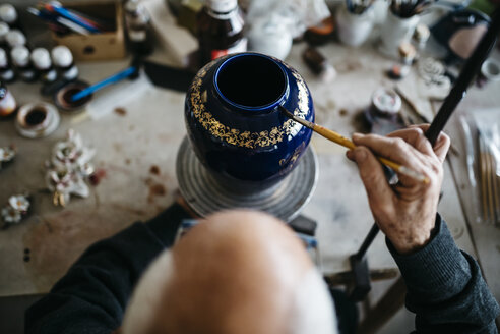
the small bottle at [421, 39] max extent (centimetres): 6.6
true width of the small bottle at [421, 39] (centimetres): 2.9
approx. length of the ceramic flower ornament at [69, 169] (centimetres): 11.3
